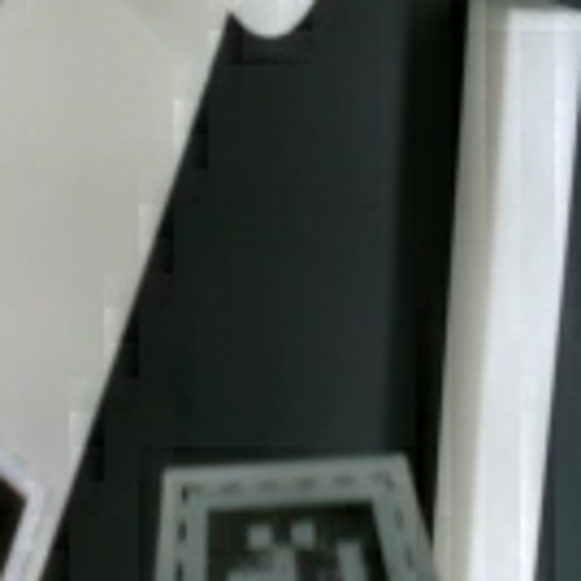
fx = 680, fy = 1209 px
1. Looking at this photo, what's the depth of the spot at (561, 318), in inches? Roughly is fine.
Approximately 9 inches
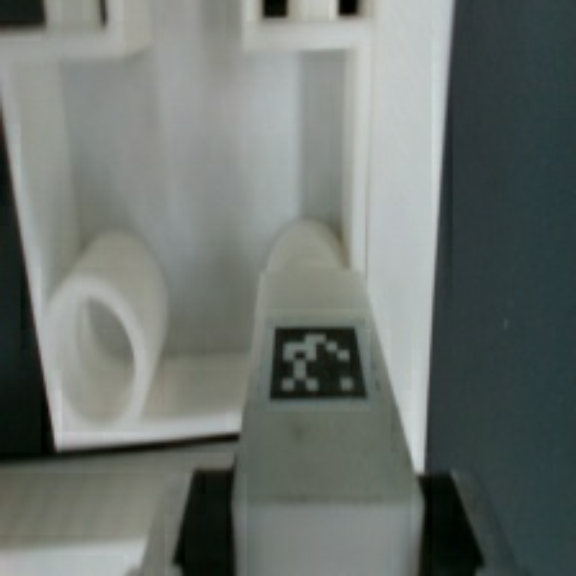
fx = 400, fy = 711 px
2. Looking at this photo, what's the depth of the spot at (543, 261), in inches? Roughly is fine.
Approximately 6 inches
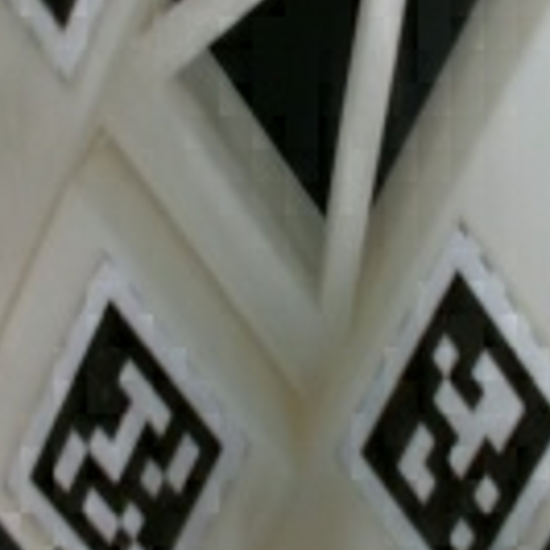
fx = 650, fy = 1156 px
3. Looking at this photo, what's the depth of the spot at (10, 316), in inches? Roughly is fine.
Approximately 4 inches
